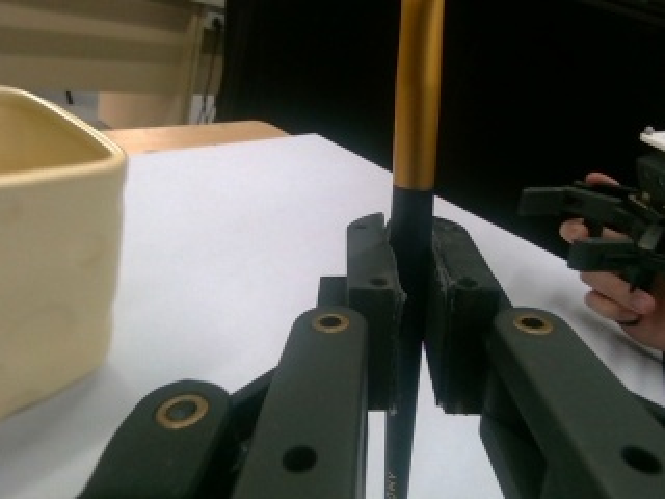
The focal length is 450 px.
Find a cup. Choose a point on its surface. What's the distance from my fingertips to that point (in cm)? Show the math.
Where the fingertips would meet: at (397, 257), depth: about 11.2 cm
Cup: at (21, 352), depth: about 17.0 cm
Forward = object depth - fingertip depth = 17.0 - 11.2 = 5.8 cm
Right of the fingertips: about -13.7 cm
Down from the fingertips: about 3.7 cm
Total distance = sqrt(forward^2 + right^2 + down^2) = sqrt(5.8^2 + (-13.7)^2 + 3.7^2) = 15.3 cm
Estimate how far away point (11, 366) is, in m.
0.170
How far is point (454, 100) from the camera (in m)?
1.194
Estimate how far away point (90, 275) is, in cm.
18.0
